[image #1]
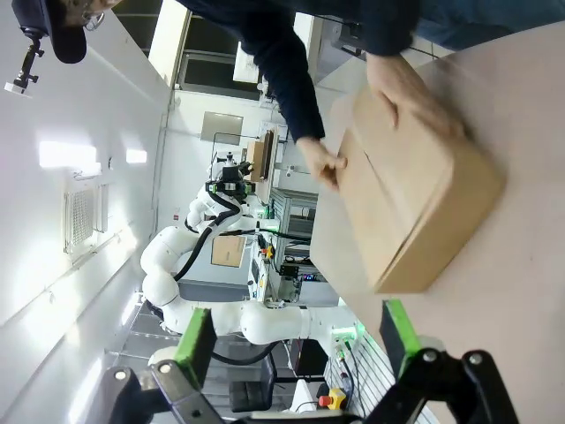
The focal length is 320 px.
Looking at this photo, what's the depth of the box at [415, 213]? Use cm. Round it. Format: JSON {"value_cm": 40}
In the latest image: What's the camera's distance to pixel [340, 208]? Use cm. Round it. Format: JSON {"value_cm": 94}
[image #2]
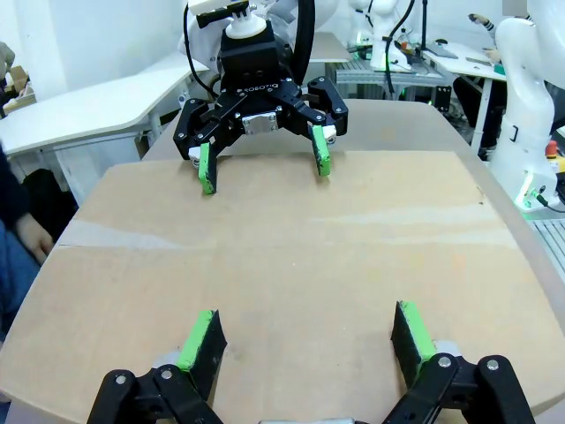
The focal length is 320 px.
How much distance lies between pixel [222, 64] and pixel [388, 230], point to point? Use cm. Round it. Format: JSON {"value_cm": 20}
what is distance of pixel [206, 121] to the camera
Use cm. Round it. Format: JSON {"value_cm": 28}
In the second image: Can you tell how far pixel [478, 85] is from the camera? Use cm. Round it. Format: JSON {"value_cm": 154}
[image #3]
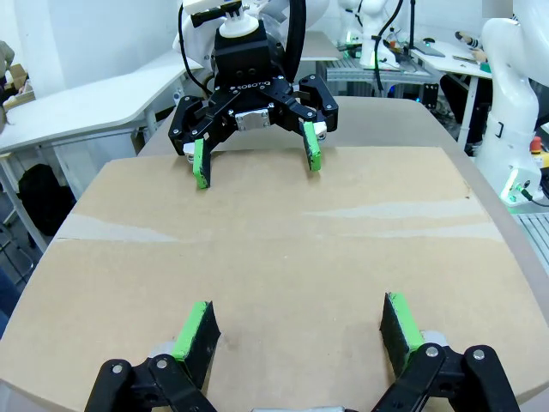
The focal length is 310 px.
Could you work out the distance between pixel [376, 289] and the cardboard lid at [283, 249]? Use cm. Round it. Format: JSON {"value_cm": 6}
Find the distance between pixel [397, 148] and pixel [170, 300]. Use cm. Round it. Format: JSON {"value_cm": 24}
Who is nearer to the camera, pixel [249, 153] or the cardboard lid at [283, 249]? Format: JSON {"value": "cardboard lid at [283, 249]"}
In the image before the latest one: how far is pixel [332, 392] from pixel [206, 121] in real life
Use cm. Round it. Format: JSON {"value_cm": 24}
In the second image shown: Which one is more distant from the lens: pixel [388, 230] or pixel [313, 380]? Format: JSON {"value": "pixel [388, 230]"}
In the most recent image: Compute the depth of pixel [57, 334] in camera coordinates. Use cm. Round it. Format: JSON {"value_cm": 14}
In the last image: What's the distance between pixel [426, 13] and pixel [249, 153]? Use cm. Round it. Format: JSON {"value_cm": 305}
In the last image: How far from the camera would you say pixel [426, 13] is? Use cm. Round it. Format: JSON {"value_cm": 227}
